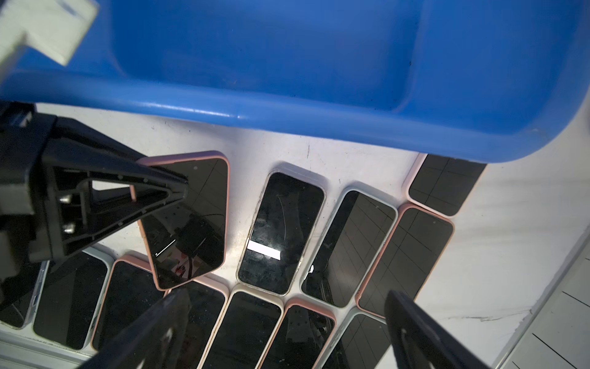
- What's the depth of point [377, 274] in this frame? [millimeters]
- Approx. 272 millimeters.
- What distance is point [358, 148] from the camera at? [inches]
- Approx. 9.7 inches.
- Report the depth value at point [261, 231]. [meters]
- Approx. 0.256 meters.
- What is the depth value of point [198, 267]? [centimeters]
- Approx. 21.6 centimeters.
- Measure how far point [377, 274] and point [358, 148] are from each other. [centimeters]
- Approx. 15.7 centimeters.
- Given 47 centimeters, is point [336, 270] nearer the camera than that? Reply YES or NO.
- YES.
